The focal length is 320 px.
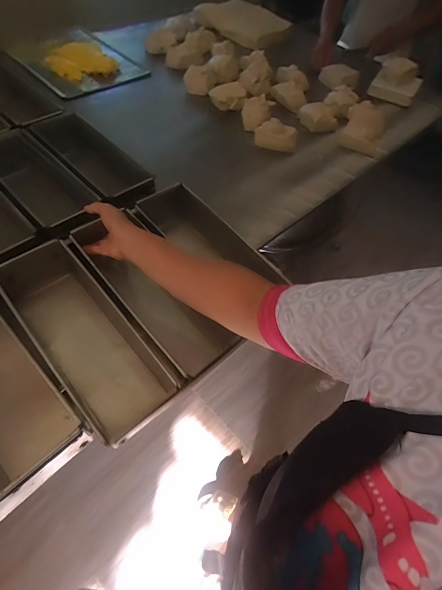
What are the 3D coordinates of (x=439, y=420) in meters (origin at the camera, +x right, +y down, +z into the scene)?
(0.115, 0.066, 0.171)

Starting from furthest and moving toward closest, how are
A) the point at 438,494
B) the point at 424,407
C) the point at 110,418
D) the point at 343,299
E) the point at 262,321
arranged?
the point at 110,418
the point at 262,321
the point at 343,299
the point at 424,407
the point at 438,494

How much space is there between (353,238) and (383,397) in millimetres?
1764

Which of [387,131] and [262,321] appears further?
[387,131]

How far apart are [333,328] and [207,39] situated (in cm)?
127.2

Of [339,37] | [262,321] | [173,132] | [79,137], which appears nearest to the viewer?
[262,321]

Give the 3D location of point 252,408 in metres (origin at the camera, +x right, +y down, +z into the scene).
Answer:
(0.121, 0.441, 1.257)

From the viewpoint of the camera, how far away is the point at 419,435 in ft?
0.578

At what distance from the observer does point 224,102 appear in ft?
3.156

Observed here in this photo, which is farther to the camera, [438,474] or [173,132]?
[173,132]

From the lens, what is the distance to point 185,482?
1.149m

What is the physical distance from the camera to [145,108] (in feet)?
3.288

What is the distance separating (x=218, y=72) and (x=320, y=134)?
425 mm

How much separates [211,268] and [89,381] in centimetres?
27.6

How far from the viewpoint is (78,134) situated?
77.6cm

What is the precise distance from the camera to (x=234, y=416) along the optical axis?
4.178ft

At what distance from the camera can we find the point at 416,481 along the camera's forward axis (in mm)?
168

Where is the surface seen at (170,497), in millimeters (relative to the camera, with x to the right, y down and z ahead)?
(-173, 699, 1115)

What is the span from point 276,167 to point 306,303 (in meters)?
0.674

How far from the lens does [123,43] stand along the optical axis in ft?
3.890

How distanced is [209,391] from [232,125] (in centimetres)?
94.9

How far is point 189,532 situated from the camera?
109.0cm
